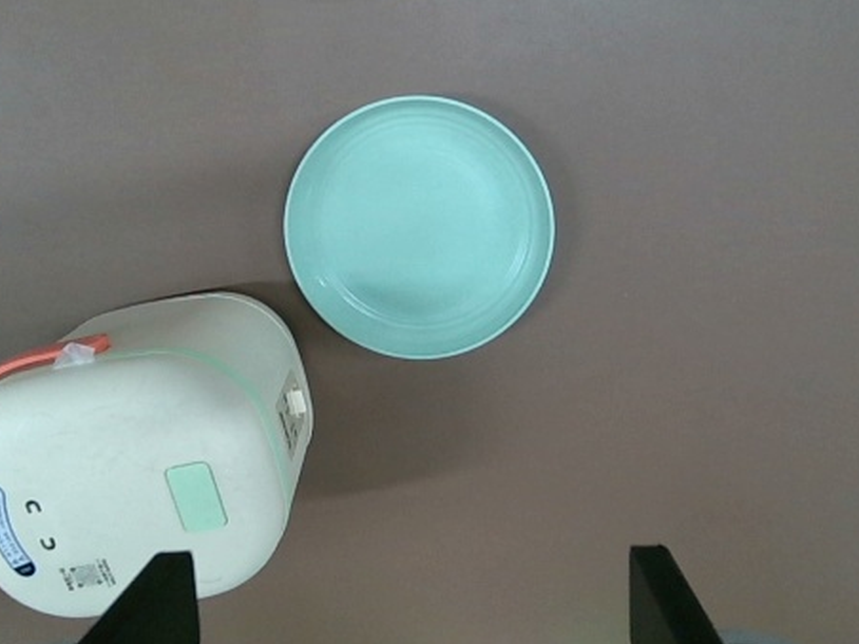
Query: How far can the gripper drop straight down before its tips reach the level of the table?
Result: Approx. 42.5 cm.
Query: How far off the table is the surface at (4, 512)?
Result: Approx. 18.6 cm.
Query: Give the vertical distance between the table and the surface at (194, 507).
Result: Approx. 18.4 cm.
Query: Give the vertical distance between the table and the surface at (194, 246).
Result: Approx. 0.0 cm.
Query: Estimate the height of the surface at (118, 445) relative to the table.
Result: Approx. 18.4 cm.
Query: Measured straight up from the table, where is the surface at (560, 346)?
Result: Approx. 0.0 cm.
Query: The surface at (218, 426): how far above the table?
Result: Approx. 17.8 cm.
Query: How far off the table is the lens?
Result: Approx. 55.7 cm.
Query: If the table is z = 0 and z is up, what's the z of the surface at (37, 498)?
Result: Approx. 18.6 cm.
